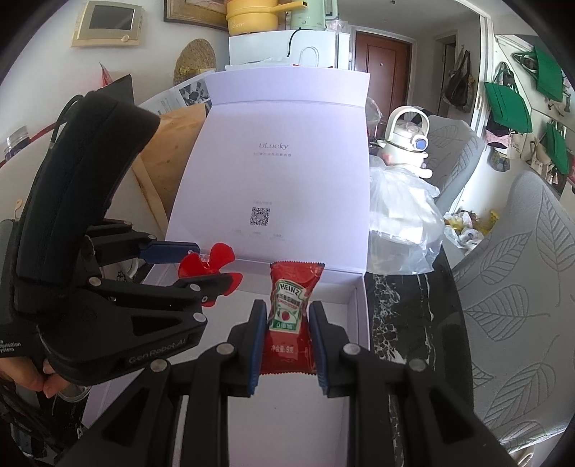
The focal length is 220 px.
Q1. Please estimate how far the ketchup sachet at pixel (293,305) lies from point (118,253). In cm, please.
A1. 12.5

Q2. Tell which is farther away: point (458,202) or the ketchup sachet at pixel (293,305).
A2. point (458,202)

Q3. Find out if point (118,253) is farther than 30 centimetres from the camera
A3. no

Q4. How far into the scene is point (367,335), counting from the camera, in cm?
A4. 15.9

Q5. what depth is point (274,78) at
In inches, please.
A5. 8.9

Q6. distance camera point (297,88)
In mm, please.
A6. 236

